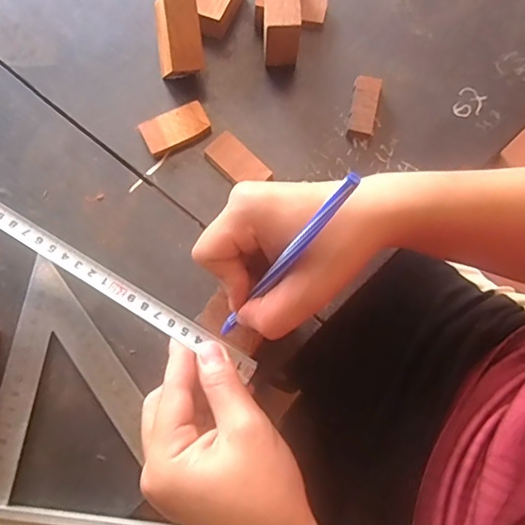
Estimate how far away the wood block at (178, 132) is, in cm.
45.0
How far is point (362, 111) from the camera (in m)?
0.448
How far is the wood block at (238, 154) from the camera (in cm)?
44.0
